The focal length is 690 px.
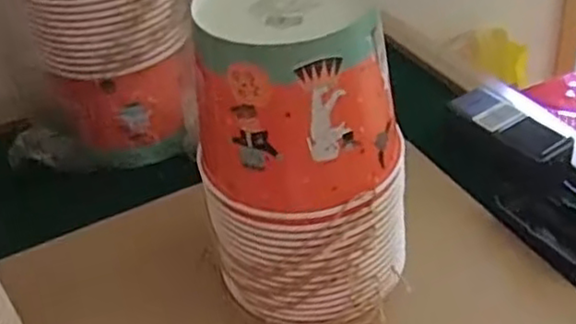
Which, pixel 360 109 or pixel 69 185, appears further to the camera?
pixel 69 185

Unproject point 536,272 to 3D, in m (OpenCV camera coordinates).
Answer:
(0.211, 0.094, 0.586)

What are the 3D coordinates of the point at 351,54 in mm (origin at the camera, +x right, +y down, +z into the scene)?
(42, -71, 454)

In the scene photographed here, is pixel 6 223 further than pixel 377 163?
Yes

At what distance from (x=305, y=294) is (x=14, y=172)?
1.354 ft

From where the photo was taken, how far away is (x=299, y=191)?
1.599 feet

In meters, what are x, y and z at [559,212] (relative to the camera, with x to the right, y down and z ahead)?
(0.252, 0.047, 0.641)

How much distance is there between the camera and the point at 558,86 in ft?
3.66

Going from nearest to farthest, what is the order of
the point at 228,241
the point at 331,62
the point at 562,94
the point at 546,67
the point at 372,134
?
the point at 331,62, the point at 372,134, the point at 228,241, the point at 562,94, the point at 546,67

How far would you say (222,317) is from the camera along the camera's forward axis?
24.50 inches

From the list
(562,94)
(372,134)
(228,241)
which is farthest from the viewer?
(562,94)

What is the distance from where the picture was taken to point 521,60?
119.9 cm

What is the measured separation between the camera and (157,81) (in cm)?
73.4

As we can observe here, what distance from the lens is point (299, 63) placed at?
17.33 inches

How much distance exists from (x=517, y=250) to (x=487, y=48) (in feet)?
2.42

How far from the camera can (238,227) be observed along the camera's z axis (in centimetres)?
53.4

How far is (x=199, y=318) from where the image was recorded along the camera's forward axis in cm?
62.3

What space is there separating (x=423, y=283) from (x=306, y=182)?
162 mm

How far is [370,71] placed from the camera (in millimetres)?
471

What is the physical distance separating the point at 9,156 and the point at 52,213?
81 mm

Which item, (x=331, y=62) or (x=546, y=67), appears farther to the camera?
(x=546, y=67)

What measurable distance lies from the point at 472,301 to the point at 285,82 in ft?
0.84

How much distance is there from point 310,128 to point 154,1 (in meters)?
0.29
